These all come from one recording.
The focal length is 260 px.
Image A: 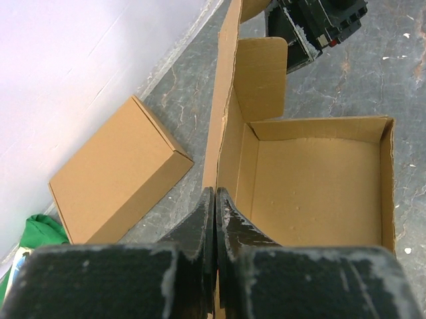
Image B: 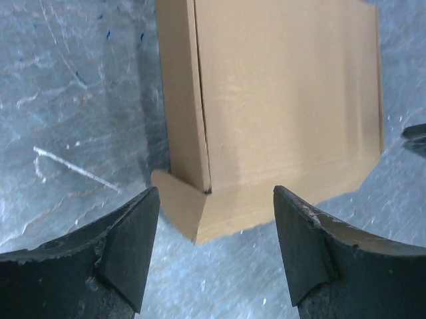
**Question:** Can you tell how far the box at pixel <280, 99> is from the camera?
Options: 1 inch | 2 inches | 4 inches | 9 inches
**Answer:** 9 inches

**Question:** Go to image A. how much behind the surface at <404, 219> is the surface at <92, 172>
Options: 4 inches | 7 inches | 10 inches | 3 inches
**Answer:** 7 inches

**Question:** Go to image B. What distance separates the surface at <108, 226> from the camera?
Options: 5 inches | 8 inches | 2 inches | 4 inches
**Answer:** 4 inches

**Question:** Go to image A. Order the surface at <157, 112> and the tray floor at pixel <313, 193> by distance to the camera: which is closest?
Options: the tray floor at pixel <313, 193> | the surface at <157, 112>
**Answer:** the tray floor at pixel <313, 193>

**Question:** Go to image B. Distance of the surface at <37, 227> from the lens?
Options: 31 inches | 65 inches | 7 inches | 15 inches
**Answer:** 7 inches

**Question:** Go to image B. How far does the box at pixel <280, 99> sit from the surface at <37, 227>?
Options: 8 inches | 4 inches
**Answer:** 8 inches

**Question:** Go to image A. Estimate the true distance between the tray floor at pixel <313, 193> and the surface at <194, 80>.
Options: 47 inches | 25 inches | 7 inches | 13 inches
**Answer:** 13 inches

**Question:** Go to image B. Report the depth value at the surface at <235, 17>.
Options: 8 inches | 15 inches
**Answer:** 8 inches

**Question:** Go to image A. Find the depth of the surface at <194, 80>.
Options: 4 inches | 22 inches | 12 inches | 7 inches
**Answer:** 22 inches

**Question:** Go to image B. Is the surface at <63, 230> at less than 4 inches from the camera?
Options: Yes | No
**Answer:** No

